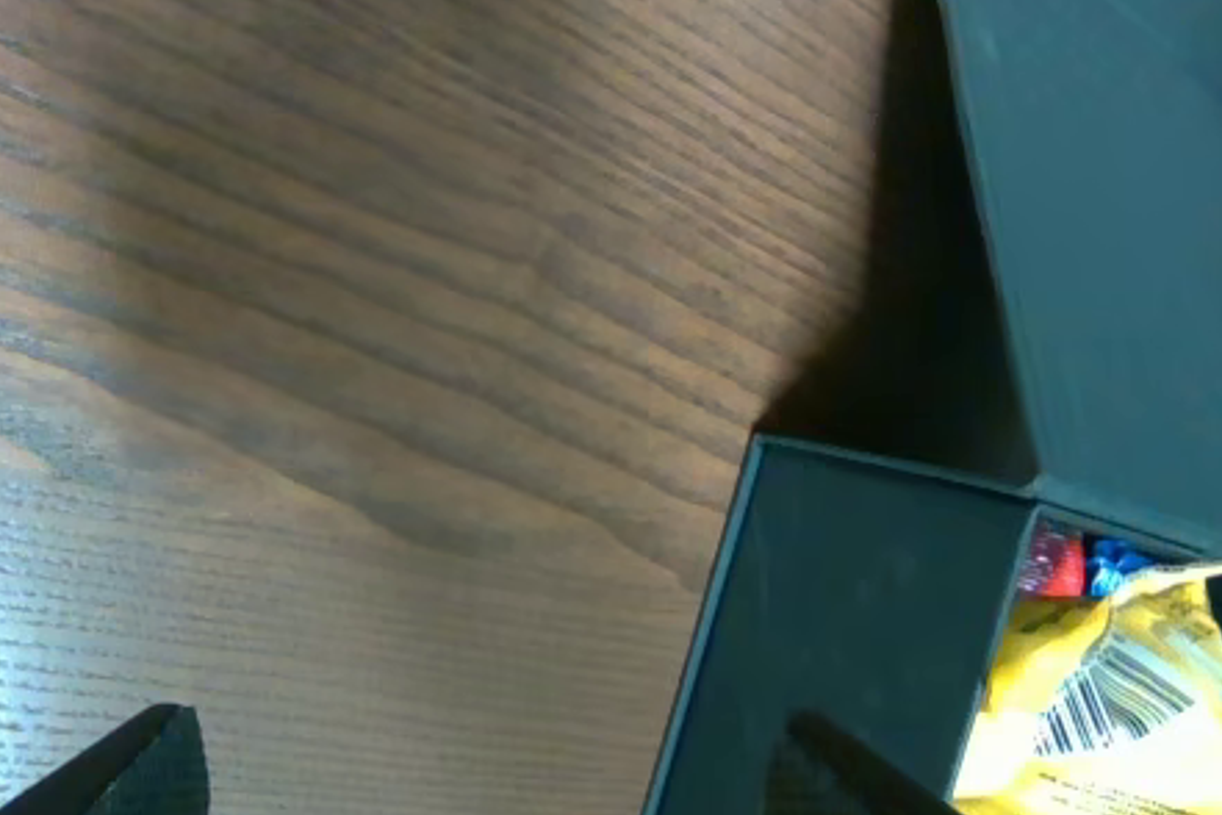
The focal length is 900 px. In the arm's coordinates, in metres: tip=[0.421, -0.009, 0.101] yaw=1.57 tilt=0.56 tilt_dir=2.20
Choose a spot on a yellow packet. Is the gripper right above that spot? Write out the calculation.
Yellow packet: at (1101, 796)
Going straight down, the gripper lands at: (241, 525)
Offset right in the picture ≈ 0.187 m
Offset up in the picture ≈ -0.069 m
Picture right, in the arm's axes = (cos(yaw), sin(yaw)) = (cos(1.57), sin(1.57)) = (0.001, 1.000)
Picture up, in the arm's axes = (-sin(yaw), cos(yaw)) = (-1.000, 0.001)
Move = offset right * picture right + offset up * picture up = 0.187 * (0.001, 1.000) + (-0.069) * (-1.000, 0.001) = (0.069, 0.187) m
New position = tip + move = (0.421, -0.009) + (0.069, 0.187) = (0.490, 0.178) m
Length of the move = sqrt(0.069^2 + 0.187^2) = 0.199 m
Lined up (within 0.02 m)? 0.199 >= 0.02, so no
